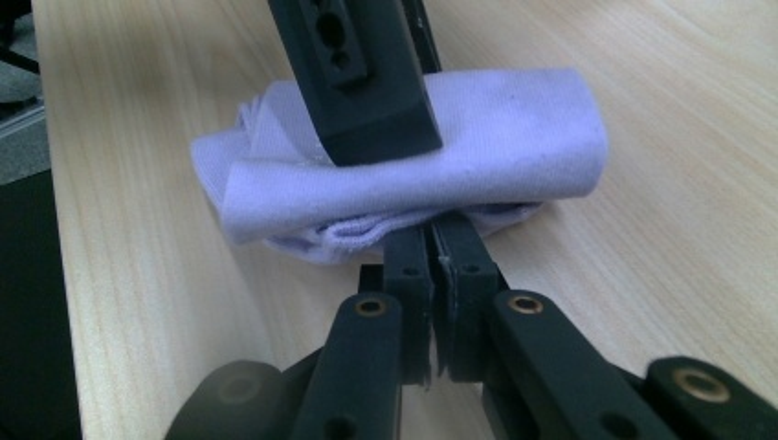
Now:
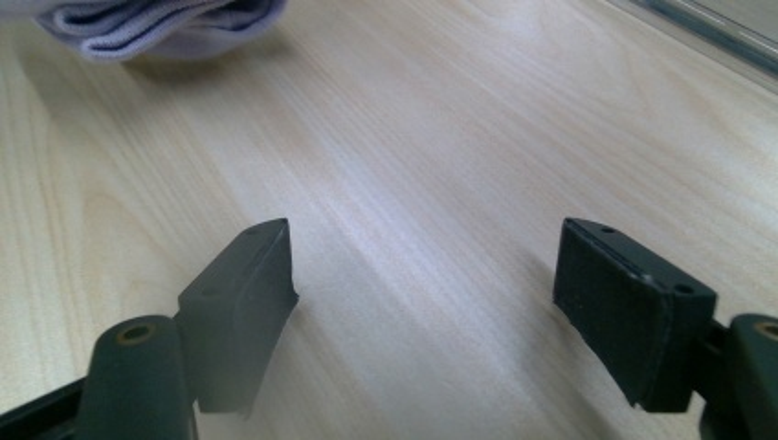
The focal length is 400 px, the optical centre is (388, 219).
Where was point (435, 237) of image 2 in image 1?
[664, 302]
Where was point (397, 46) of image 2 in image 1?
[600, 67]
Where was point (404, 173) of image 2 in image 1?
[621, 220]
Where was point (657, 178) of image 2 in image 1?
out of view
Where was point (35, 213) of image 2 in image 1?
hidden
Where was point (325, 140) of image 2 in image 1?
hidden
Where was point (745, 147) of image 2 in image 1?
out of view
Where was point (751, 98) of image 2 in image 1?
out of view
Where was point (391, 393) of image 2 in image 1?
out of view
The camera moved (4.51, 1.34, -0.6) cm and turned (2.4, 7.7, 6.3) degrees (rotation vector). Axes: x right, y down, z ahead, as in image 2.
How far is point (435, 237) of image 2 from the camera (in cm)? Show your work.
In image 1: (664, 302)
Lens distortion: small
Corrected for the turn = (664, 302) rotated by (-2.4, -7.7, -6.3) degrees = (600, 286)
Disparity in x = 600 - 435 = 165 px
Pixels from centre = 600 - 388 = 212 px
Depth = (focal length · move right - pixels from centre · move ahead) / disparity = (400 · 4.51 - 212 · (-0.6)) / 165 = (1804 - (-127.2)) / 165 = 1931.2 / 165 = 11.7 cm
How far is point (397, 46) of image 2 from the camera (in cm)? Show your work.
In image 1: (600, 67)
Lens distortion: small
Corrected for the turn = (600, 67) rotated by (-2.4, -7.7, -6.3) degrees = (517, 76)
Disparity in x = 517 - 397 = 120 px
Pixels from centre = 517 - 388 = 129 px
Depth = (focal length · move right - pixels from centre · move ahead) / disparity = (400 · 4.51 - 129 · (-0.6)) / 120 = (1804 - (-77.4)) / 120 = 1881.4 / 120 = 15.7 cm
